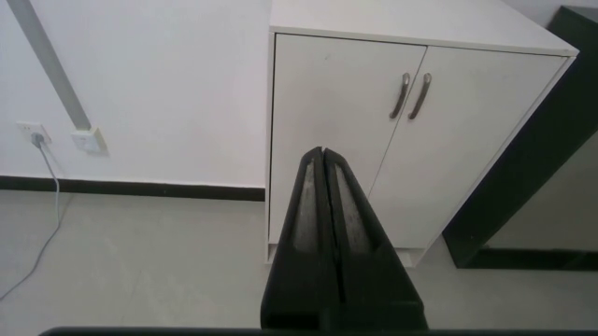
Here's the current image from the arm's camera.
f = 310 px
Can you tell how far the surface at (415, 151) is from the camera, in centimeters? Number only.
72.4

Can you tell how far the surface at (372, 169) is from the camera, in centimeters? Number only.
76.3

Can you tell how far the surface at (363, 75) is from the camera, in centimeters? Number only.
57.1

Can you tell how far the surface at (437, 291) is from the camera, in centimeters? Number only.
111.7

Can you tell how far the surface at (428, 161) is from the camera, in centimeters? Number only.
75.0

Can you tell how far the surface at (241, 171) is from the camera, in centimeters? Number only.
118.4

